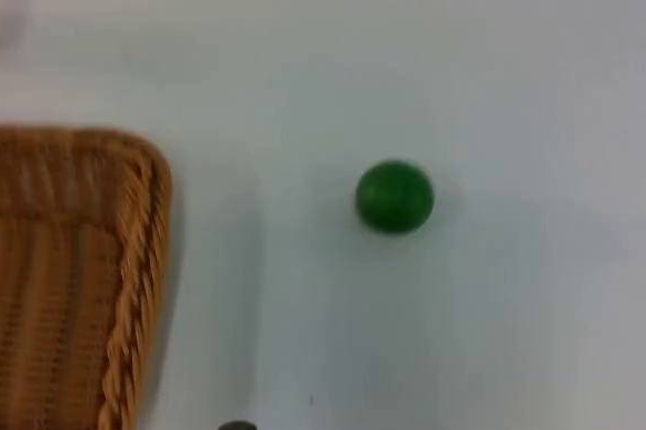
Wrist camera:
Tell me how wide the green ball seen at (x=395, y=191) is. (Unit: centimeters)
4.3 centimeters
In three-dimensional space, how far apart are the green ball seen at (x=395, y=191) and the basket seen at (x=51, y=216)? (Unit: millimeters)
198 millimeters
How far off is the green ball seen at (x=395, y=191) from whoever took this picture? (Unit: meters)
0.377 meters
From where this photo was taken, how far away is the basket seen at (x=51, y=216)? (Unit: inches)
15.6 inches
